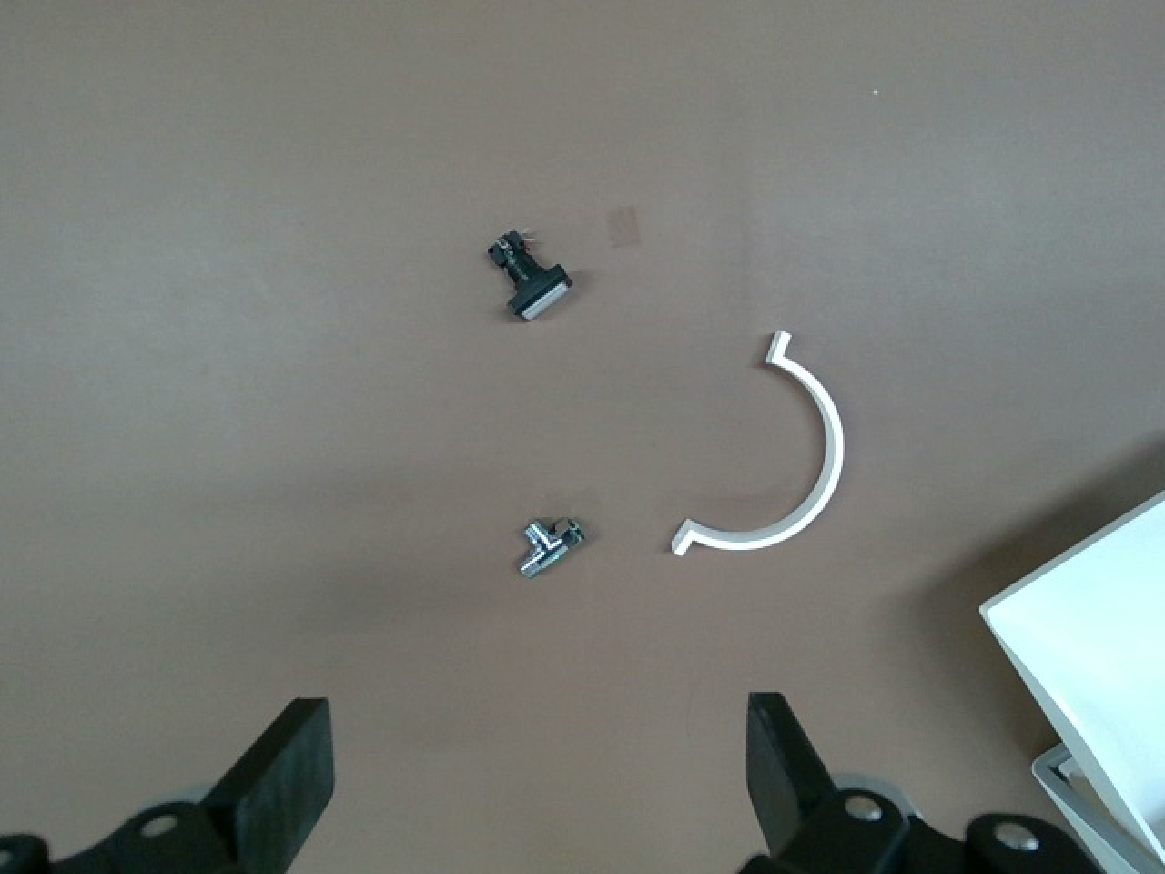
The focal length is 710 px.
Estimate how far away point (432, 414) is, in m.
0.576
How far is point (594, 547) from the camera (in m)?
0.586
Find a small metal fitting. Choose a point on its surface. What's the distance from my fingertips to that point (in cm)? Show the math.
Where the fingertips would meet: at (543, 711), depth ≈ 16.4 cm
Small metal fitting: at (556, 541), depth ≈ 57.0 cm
Forward = object depth − fingertip depth = 57.0 − 16.4 = 40.6 cm
Right of the fingertips ≈ -1.5 cm
Down from the fingertips ≈ 1.6 cm
Straight-line distance = √(forward² + right² + down²) = √(40.6² + (-1.5)² + 1.6²) = 40.7 cm
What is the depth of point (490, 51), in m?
0.534
